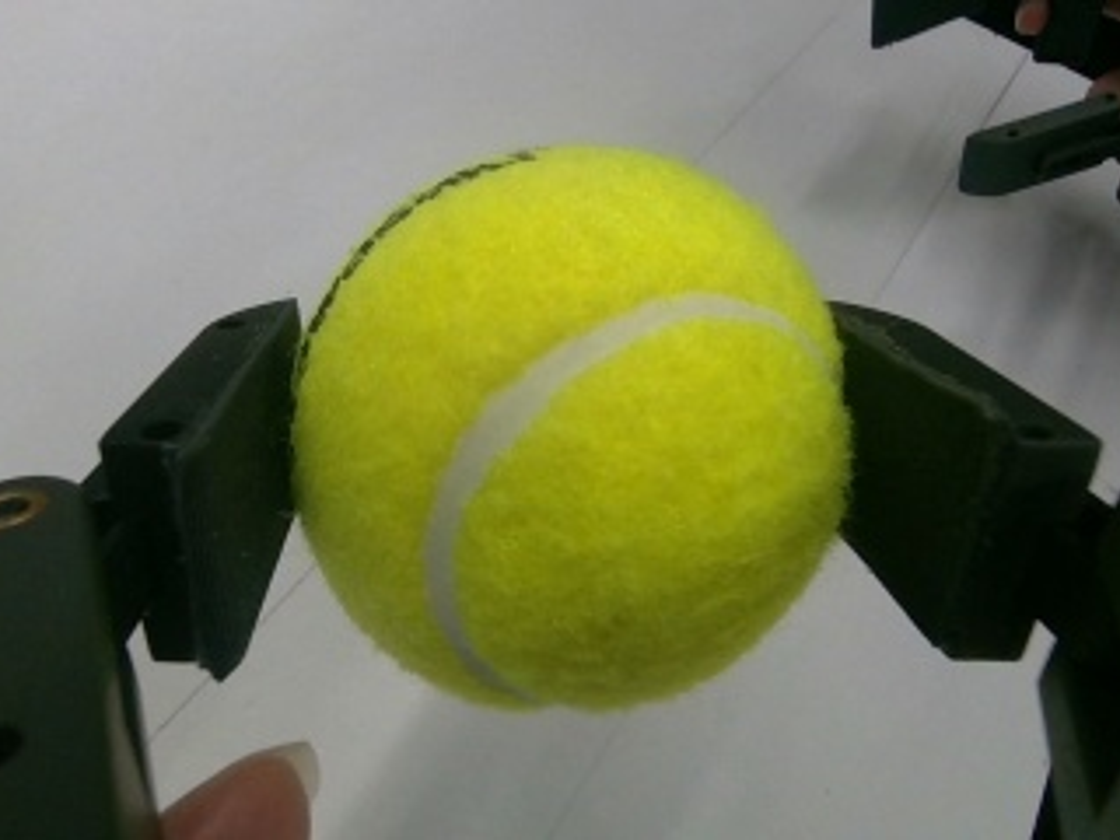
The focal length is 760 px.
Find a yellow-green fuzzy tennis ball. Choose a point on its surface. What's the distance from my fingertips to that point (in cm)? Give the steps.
Where the fingertips would meet: pixel (541, 387), depth ≈ 10.8 cm
Yellow-green fuzzy tennis ball: pixel (572, 418), depth ≈ 7.4 cm
Forward = object depth - fingertip depth = 7.4 - 10.8 = -3.4 cm
Right of the fingertips ≈ 0.2 cm
Down from the fingertips ≈ 0.4 cm
Distance = √(forward² + right² + down²) = √((-3.4)² + 0.2² + 0.4²) = 3.4 cm
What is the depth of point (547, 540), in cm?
7.6
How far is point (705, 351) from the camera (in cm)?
7.6
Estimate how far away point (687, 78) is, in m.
0.355
